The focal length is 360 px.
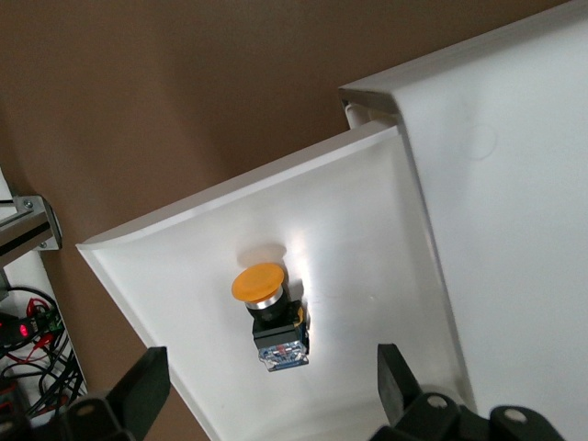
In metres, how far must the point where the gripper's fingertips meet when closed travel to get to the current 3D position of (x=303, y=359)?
0.110

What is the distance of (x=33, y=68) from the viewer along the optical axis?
16.20 inches

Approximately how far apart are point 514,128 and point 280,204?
0.473 ft

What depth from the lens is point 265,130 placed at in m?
0.433

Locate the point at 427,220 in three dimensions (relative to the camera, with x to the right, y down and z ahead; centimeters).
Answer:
(6.4, 0.0, 17.3)

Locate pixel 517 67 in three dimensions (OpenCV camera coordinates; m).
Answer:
(0.091, -0.063, 0.145)

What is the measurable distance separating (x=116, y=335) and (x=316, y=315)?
16.24 inches

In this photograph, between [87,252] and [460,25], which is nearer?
[87,252]

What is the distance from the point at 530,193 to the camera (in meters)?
0.164

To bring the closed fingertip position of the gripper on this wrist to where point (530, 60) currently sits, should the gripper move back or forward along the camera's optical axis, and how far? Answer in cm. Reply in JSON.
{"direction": "back", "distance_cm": 2.0}

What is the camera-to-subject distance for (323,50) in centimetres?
40.0

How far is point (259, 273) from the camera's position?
25.6 centimetres

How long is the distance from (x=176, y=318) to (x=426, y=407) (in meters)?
0.232

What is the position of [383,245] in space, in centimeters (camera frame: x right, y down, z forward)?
(6.3, 1.7, 25.6)

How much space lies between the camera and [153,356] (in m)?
0.137

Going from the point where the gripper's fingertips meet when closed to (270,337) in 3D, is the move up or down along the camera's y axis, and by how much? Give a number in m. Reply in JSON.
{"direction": "down", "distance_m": 0.023}

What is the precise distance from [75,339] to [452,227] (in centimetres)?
60.2

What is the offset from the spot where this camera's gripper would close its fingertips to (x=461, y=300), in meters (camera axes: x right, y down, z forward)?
(0.098, -0.018, 0.023)

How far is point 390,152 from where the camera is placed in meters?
0.228

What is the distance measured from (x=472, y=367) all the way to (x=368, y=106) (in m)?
0.170

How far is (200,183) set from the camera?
45.9 cm

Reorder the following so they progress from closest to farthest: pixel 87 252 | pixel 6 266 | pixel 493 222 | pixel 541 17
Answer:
pixel 493 222
pixel 87 252
pixel 541 17
pixel 6 266

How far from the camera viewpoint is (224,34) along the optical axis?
0.395 m

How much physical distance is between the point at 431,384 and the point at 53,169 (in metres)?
0.503

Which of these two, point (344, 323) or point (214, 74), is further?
point (214, 74)

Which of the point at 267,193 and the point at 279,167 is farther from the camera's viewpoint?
the point at 267,193

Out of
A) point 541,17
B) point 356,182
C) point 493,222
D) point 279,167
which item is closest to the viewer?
point 493,222
